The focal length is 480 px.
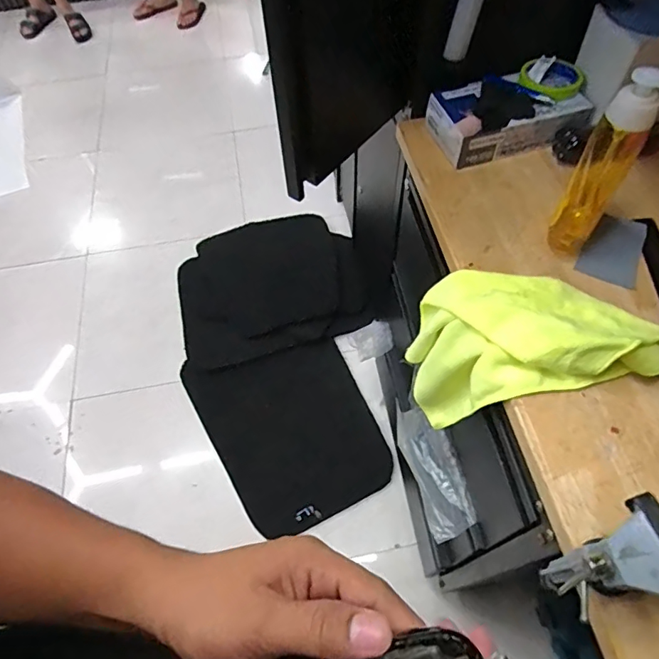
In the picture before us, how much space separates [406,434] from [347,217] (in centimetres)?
109.0

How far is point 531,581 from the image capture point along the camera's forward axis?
1015 mm

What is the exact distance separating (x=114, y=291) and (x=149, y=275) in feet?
0.448

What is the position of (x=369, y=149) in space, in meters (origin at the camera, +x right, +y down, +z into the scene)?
(0.113, -0.503, 1.342)

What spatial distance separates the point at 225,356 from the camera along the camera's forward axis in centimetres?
148.2

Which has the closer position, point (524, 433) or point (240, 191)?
point (524, 433)

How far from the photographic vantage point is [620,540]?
0.355 metres

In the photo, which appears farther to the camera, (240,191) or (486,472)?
(240,191)

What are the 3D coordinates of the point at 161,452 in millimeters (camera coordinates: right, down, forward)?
(-521, 382, 1491)

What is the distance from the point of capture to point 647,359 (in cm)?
53.3

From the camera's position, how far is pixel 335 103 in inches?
24.90

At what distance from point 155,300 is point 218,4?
1553mm

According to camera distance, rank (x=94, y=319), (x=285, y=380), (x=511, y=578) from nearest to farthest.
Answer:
(x=511, y=578), (x=285, y=380), (x=94, y=319)

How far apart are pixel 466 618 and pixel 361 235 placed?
3.445 feet

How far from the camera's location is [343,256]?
5.053 feet

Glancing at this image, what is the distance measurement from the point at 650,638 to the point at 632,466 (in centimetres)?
16.0

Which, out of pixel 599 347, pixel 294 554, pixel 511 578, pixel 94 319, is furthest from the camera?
pixel 94 319

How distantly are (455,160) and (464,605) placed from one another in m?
0.962

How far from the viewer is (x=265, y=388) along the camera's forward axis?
57.24 inches

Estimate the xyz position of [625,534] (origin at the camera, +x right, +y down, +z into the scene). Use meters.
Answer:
(0.218, 0.151, 0.353)

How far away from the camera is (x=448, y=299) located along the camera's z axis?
25.15 inches

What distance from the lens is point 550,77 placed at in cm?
74.5
